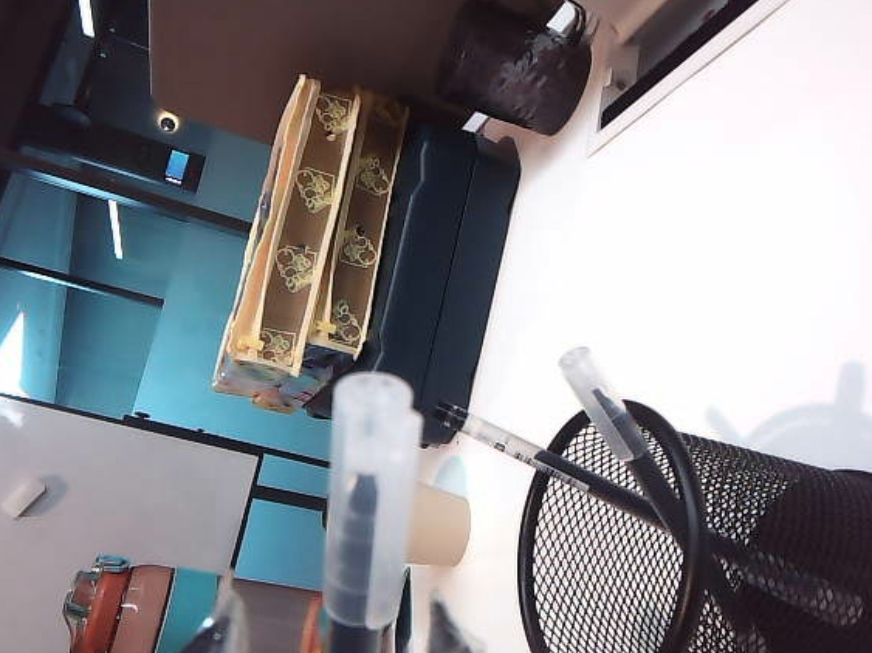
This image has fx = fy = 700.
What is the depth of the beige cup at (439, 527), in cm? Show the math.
Physical size: about 5.3 cm
Edges: (435, 563), (445, 491)
Apparent size = sqrt((445 - 435)^2 + (563 - 491)^2) = 73 px
Depth = focal length * physical size / apparent size = 700 * 5.3 / 73 = 50.8 cm
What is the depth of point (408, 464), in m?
0.086
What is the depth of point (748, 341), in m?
0.308
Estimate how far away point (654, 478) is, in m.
0.205
